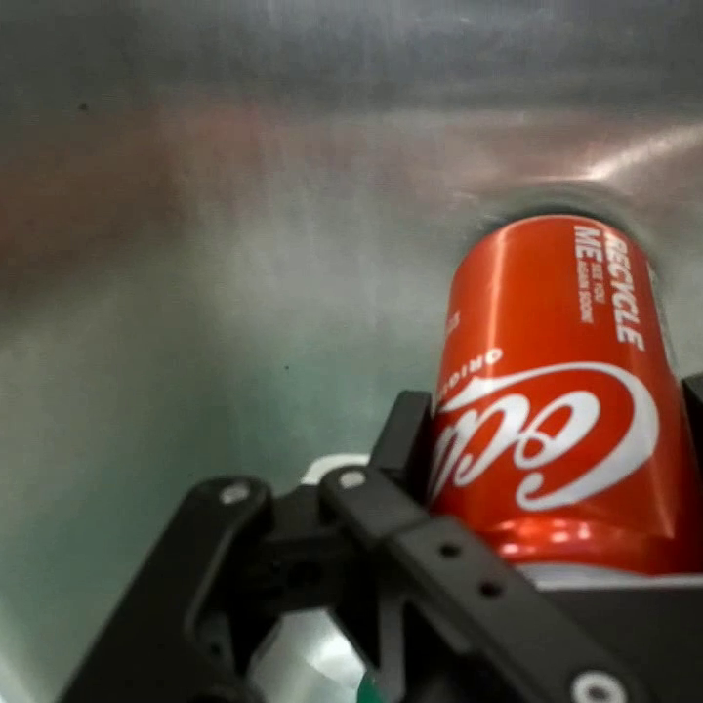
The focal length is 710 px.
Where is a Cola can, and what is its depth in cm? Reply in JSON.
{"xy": [556, 302], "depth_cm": 15.2}
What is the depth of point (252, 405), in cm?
23.2
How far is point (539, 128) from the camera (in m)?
0.177
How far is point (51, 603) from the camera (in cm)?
16.4
